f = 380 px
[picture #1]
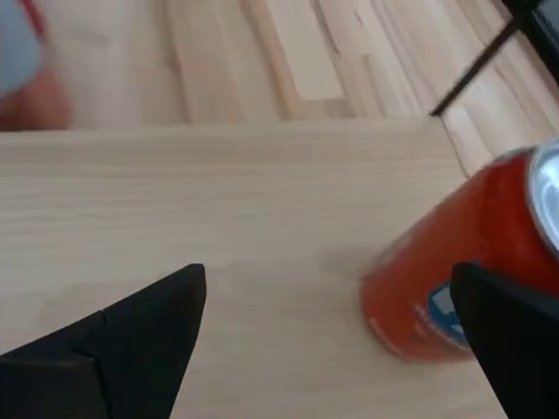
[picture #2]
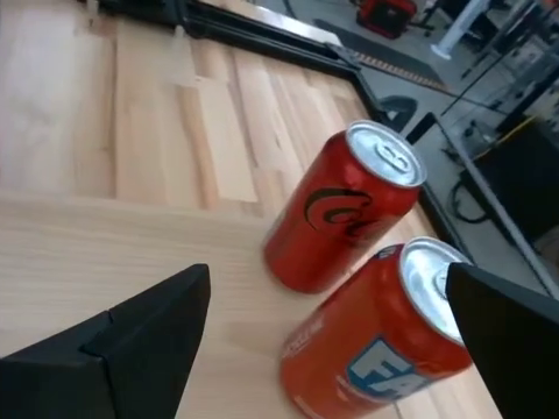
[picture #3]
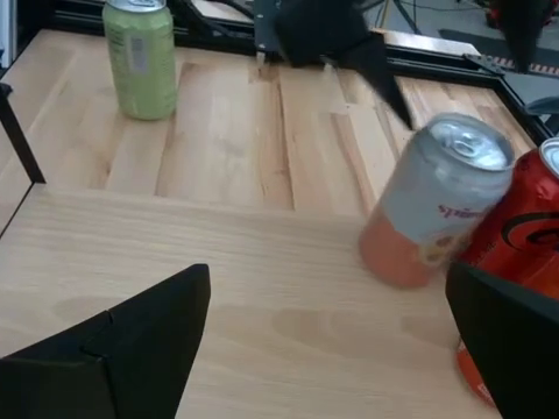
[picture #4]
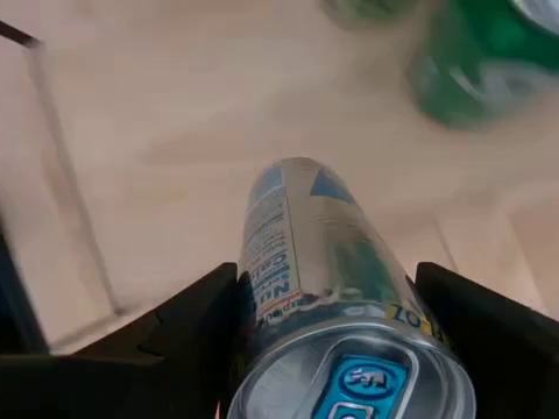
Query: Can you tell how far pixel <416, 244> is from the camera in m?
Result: 0.268
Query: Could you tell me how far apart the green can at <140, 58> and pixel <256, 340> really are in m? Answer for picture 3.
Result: 0.305
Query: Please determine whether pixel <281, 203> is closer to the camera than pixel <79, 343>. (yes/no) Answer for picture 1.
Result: no
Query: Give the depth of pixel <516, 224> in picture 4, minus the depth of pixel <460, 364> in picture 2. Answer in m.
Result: 0.099
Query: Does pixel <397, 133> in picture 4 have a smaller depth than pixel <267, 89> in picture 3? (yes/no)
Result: yes
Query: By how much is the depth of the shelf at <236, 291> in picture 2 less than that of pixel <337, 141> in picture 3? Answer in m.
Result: 0.211
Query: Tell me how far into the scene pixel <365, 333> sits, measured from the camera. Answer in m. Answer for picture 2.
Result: 0.172
